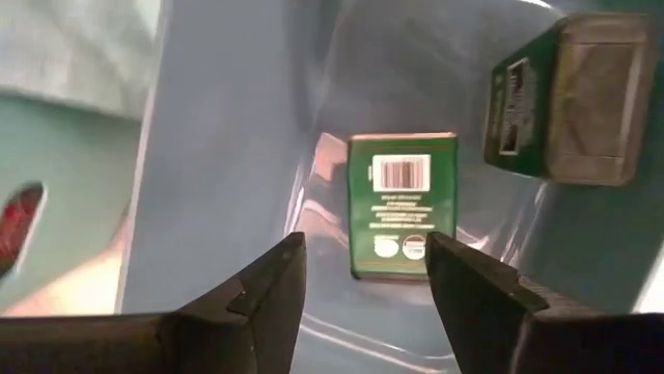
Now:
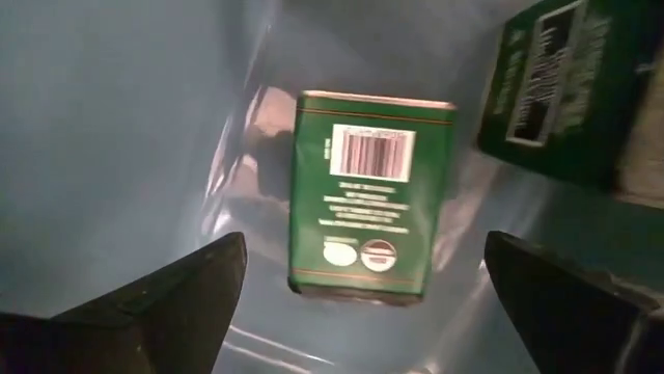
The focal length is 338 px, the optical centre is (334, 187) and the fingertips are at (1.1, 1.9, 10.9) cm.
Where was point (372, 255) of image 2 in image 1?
[410, 247]
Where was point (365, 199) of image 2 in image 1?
[401, 206]
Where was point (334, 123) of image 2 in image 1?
[373, 155]
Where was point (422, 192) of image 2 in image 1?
[440, 197]
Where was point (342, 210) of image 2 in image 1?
[386, 215]
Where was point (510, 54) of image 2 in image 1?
[497, 92]
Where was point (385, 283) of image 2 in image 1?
[421, 267]
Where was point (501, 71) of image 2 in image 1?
[493, 104]
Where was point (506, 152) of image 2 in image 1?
[500, 161]
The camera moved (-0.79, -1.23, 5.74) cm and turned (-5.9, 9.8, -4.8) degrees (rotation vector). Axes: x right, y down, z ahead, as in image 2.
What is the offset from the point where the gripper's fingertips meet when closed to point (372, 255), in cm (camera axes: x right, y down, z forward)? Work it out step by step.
Match in image 1: (410, 247)
Lens distortion: small
Without the rotation = (410, 247) rotated by (5.9, -9.8, 4.8) degrees = (347, 214)
Disparity in y = 214 - 255 = -41 px
Pixels from centre = 214 - 187 = 27 px
Depth = (focal length * move down - pixels from centre * move ahead) / disparity = (338 * (-1.23) - 27 * 5.74) / (-41) = (-415.74 - 154.98) / (-41) = -570.72 / (-41) = 13.9 cm
Right of the camera = (x - centre x) * depth / focal length = (372 - 334) * 13.9 / 338 = 1.6 cm
Down from the camera = (y - centre y) * depth / focal length = (255 - 187) * 13.9 / 338 = 2.8 cm
From the fingertips = (right, down, depth) - fingertips = (1.6, 2.8, 13.9) - (1.1, 1.9, 10.9) = (0.5, 0.9, 3.0) cm
Between the fingers? no
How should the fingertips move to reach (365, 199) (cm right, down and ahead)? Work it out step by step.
Match in image 1: (401, 206)
Lens distortion: small
Without the rotation = (401, 206) rotated by (5.9, -9.8, 4.8) degrees = (342, 174)
Disparity in y = 174 - 199 = -25 px
Pixels from centre = 174 - 187 = -13 px
Depth = (focal length * move down - pixels from centre * move ahead) / disparity = (338 * (-1.23) - (-13) * 5.74) / (-25) = (-415.74 - (-74.62)) / (-25) = -341.12 / (-25) = 13.6 cm
Right of the camera = (x - centre x) * depth / focal length = (365 - 334) * 13.6 / 338 = 1.2 cm
Down from the camera = (y - centre y) * depth / focal length = (199 - 187) * 13.6 / 338 = 0.5 cm
From the fingertips = (right, down, depth) - fingertips = (1.2, 0.5, 13.6) - (1.1, 1.9, 10.9) = (0.1, -1.4, 2.7) cm
Between the fingers? no
